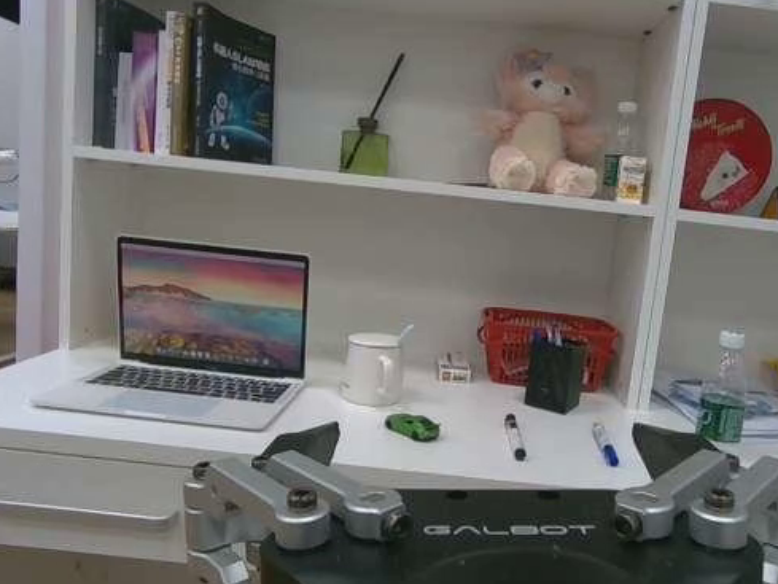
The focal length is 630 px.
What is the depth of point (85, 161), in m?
1.038
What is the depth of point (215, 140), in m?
1.077
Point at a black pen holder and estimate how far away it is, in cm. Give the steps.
Location: (556, 373)
Edge pixels: (528, 370), (582, 375)
Size in pixels = sqrt((582 - 528)**2 + (375 - 370)**2) = 54 px
Physical size ~ 9.1 cm
Distance from the camera = focal length * physical size / size in pixels = 630 * 9.1 / 54 = 106.2 cm
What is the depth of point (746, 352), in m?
1.101
